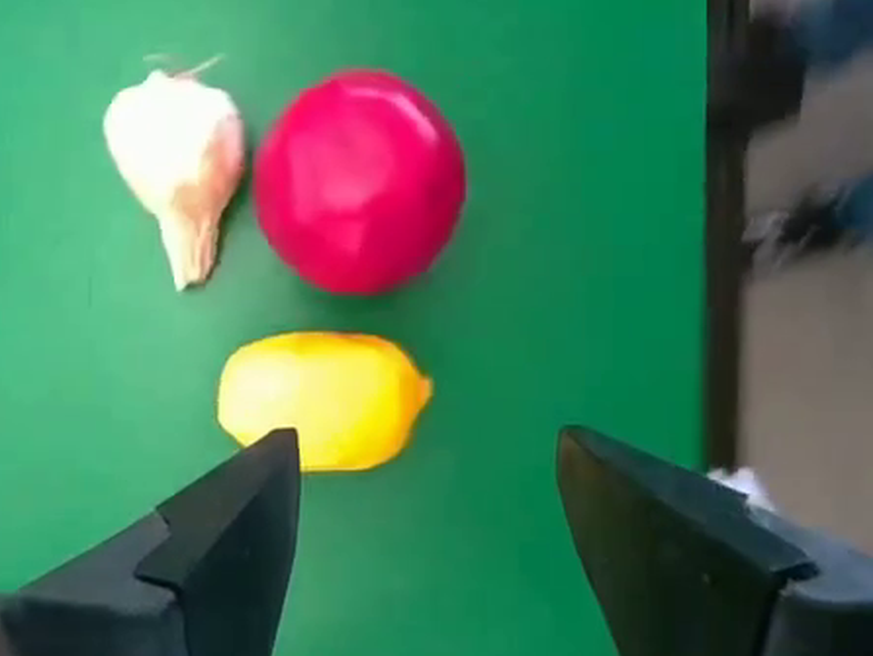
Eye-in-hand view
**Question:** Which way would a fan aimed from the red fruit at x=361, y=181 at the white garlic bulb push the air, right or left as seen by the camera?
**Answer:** left

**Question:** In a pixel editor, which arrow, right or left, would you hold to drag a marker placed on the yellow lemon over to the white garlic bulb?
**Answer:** left

